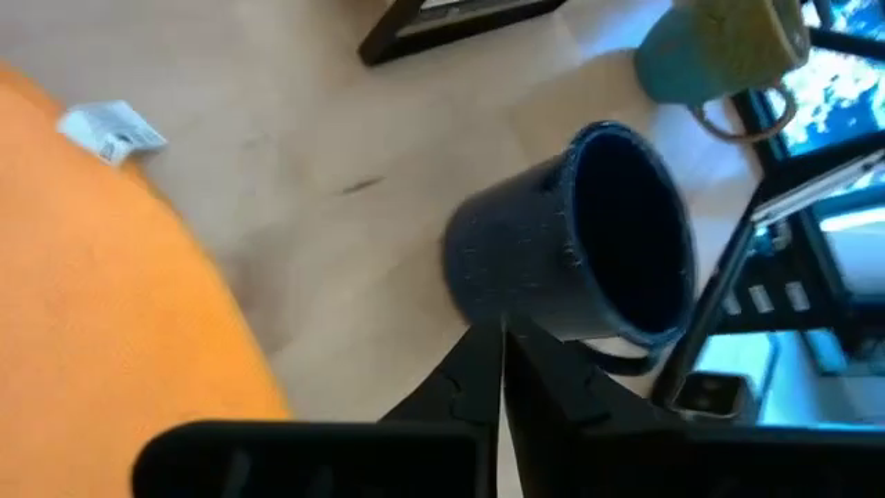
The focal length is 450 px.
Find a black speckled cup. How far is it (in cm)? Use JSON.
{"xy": [570, 246], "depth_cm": 18.0}
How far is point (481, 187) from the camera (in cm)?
27.2
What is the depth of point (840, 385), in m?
3.053
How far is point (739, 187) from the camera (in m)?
0.537
